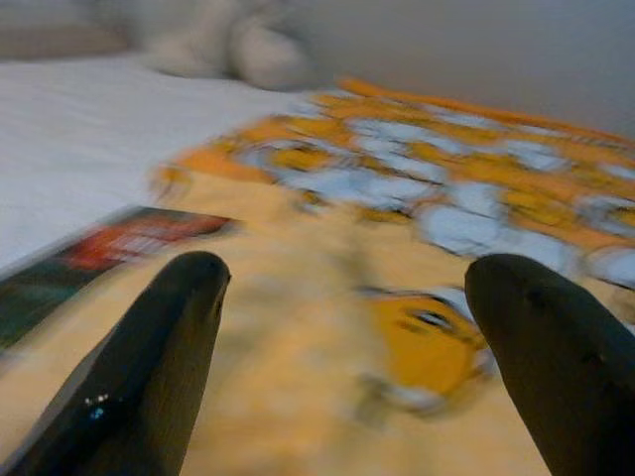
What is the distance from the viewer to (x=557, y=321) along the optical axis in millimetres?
71

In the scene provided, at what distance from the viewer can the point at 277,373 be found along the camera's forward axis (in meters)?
0.20

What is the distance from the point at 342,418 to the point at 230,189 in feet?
1.12

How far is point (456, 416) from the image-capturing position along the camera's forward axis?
253 mm

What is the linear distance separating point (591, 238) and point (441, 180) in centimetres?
21.3

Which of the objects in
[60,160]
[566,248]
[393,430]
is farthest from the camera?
[60,160]

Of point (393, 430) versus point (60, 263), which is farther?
point (60, 263)

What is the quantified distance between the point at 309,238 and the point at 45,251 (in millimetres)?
277

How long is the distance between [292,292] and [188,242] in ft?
0.54

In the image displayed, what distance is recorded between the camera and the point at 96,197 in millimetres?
486

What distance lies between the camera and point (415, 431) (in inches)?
7.83

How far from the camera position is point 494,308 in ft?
0.30

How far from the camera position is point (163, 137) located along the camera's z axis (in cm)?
69.9

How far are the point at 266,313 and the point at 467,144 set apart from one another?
0.73m

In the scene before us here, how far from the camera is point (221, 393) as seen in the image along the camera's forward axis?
0.629 ft

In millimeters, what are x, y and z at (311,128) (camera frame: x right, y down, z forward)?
(-7, -213, 799)

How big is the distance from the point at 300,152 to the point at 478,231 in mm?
315

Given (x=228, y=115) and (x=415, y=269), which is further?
(x=228, y=115)

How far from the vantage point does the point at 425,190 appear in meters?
0.58

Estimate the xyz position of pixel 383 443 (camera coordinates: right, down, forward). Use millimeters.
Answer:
(30, 91, 178)

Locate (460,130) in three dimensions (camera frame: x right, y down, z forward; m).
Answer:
(0.329, -0.239, 0.909)

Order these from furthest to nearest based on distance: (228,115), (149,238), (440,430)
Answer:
(228,115) → (149,238) → (440,430)

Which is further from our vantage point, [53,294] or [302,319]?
[53,294]
